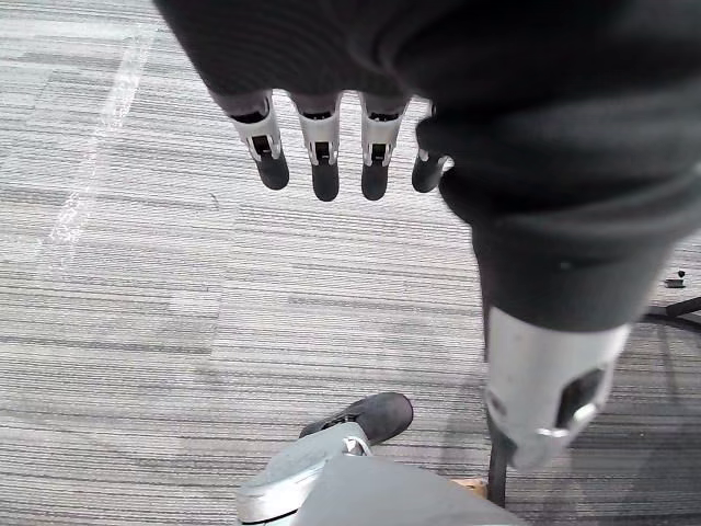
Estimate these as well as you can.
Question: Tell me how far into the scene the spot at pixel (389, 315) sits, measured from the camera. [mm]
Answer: Around 588 mm

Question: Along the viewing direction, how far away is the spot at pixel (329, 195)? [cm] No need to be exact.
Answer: Around 20 cm

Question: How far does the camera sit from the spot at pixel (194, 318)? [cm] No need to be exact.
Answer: Around 55 cm

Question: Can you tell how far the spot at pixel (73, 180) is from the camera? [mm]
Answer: Around 612 mm

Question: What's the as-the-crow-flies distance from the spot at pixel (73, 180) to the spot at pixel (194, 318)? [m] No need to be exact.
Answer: Around 0.36 m

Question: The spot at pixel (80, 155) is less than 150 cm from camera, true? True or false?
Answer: True

